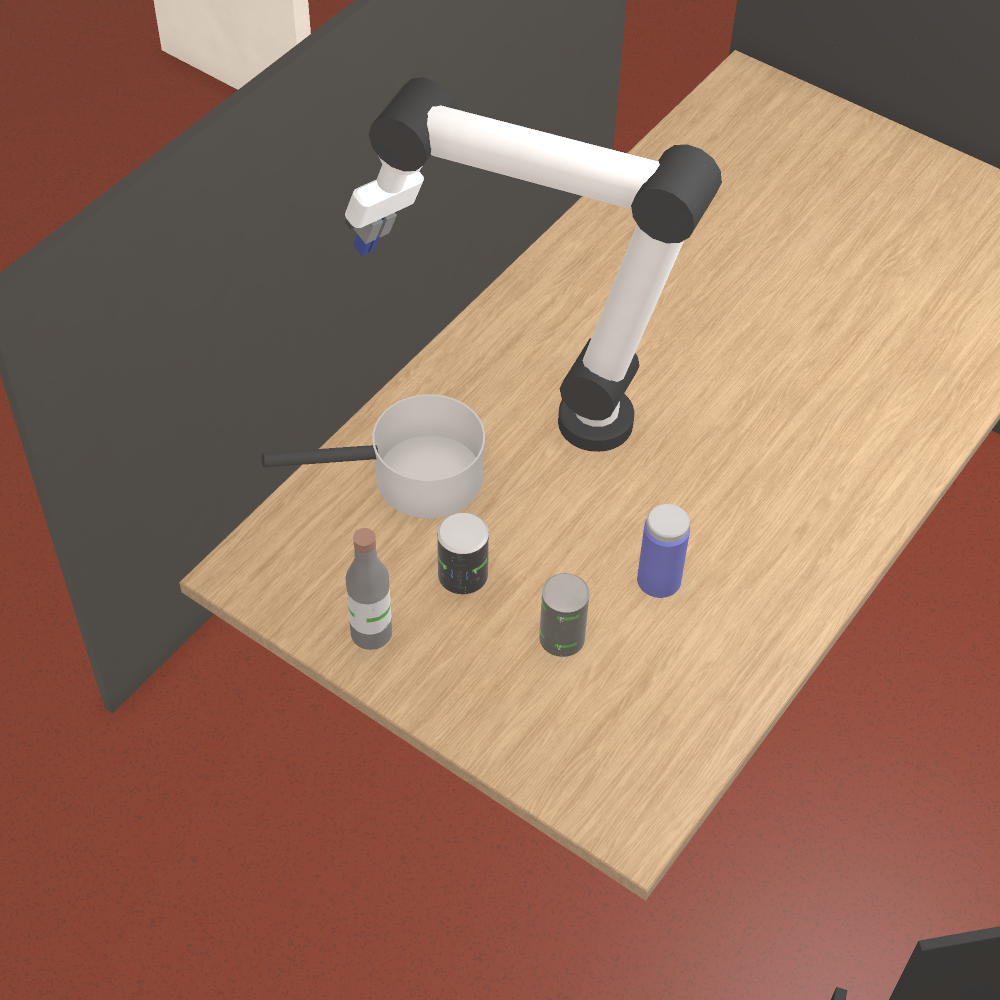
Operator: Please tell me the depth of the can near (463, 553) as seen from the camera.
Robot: 8 feet
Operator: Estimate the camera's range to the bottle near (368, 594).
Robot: 8 feet
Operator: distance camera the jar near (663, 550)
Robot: 8 feet
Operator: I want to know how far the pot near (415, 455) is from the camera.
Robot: 9 feet
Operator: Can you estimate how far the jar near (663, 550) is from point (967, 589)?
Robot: 4 feet
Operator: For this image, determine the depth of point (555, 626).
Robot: 8 feet
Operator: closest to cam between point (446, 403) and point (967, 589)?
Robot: point (446, 403)
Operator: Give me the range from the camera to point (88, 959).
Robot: 9 feet
